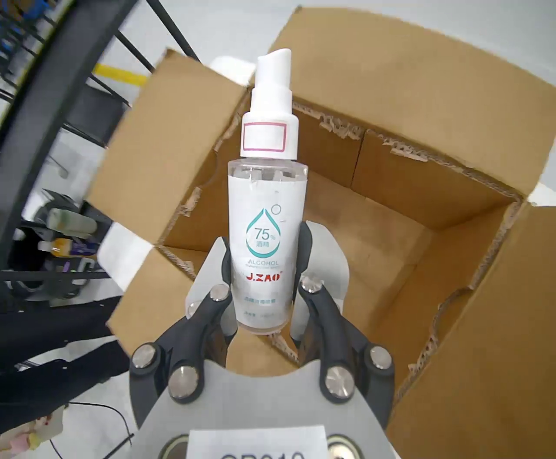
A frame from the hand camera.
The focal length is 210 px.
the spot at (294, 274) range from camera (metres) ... 0.10
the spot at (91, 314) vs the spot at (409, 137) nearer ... spot at (409, 137)
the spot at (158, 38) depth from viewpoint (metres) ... 1.38
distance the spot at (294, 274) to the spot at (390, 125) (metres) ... 0.19
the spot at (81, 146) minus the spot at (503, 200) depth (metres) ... 1.18
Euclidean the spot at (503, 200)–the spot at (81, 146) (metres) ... 1.97
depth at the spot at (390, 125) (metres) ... 0.20
